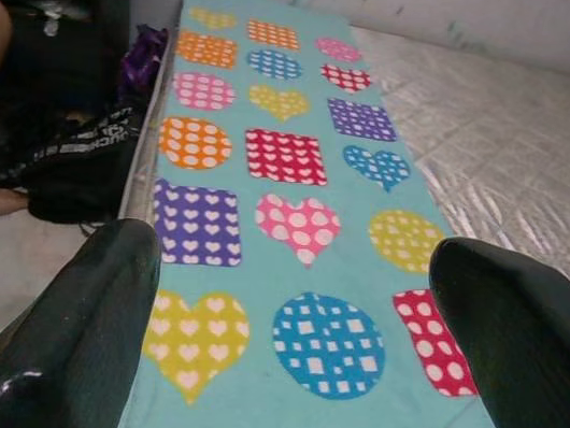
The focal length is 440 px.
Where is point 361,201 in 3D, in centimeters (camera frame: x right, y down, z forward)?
(12.1, -1.9, 69.6)

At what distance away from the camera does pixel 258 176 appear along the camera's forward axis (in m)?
0.676

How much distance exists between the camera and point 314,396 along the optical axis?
434 mm

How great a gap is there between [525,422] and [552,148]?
113.7 cm

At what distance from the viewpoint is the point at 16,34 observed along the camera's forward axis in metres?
0.906

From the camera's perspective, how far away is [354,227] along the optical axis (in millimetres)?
644

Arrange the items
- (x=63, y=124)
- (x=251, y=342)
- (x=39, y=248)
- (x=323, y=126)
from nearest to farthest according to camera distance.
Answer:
1. (x=251, y=342)
2. (x=323, y=126)
3. (x=39, y=248)
4. (x=63, y=124)

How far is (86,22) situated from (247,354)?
0.856 meters

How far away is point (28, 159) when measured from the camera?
0.989 meters

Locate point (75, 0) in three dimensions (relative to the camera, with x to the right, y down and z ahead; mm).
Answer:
(-442, -452, 913)

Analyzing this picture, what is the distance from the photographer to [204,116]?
0.757m

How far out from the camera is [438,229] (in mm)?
690

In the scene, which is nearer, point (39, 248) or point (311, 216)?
point (311, 216)

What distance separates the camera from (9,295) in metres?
0.856

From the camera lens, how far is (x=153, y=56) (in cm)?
116.2

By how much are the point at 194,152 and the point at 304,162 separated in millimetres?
184

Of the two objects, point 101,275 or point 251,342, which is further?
point 251,342

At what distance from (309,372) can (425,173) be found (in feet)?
1.598

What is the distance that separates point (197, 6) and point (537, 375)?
1184 mm

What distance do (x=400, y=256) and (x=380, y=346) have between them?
0.164 metres

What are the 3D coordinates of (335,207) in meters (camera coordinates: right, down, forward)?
(0.076, -0.010, 0.668)

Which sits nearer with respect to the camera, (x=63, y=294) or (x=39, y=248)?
(x=63, y=294)

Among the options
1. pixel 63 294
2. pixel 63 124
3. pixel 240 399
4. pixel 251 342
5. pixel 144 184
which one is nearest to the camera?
pixel 63 294
